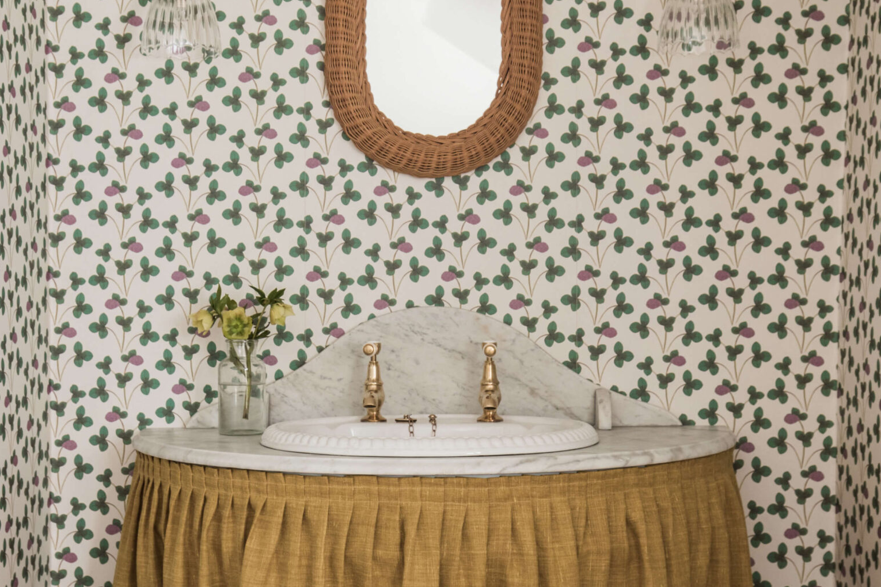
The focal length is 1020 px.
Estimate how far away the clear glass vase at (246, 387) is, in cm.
267.2
